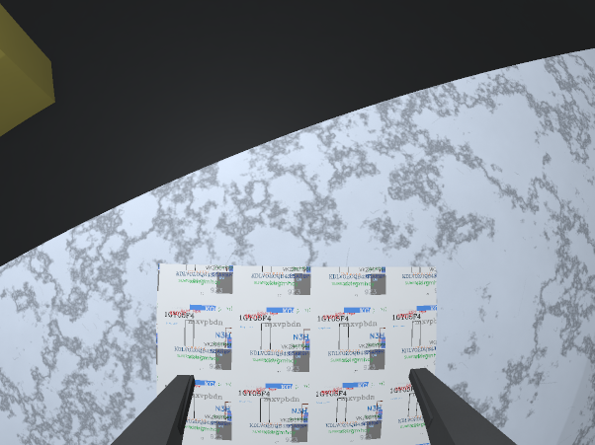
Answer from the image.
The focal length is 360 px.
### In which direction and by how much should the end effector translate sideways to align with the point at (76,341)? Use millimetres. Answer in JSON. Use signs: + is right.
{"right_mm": -172}

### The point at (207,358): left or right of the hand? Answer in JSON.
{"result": "left"}

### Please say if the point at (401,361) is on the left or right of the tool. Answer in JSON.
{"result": "right"}

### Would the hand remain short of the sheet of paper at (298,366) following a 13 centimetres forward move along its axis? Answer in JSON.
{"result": false}

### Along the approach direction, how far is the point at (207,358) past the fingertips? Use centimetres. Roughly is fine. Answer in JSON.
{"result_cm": 8}

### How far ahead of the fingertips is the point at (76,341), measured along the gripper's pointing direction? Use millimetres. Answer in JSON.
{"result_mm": 81}

